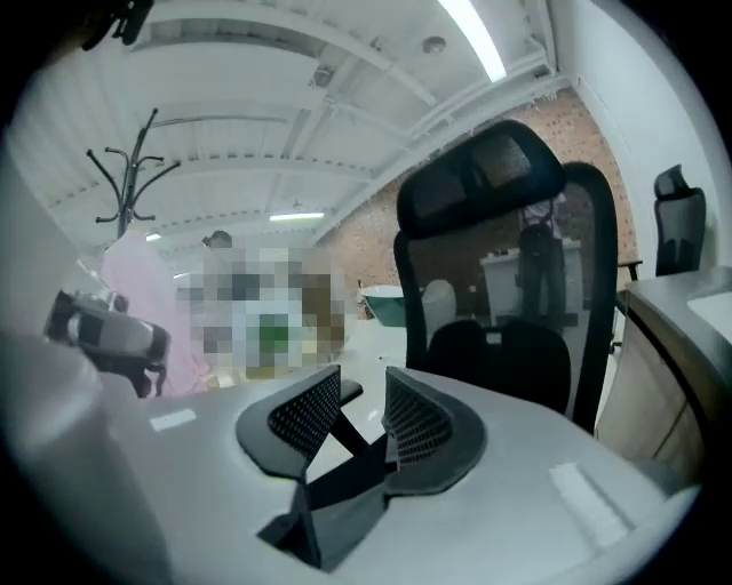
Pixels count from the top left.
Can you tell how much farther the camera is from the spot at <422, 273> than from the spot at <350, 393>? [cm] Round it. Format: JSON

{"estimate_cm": 7}

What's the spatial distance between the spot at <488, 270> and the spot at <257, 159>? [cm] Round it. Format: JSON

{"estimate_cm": 286}

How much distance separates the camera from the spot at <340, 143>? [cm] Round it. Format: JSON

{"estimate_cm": 208}

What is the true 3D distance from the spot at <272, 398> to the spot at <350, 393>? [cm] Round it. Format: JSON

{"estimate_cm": 36}

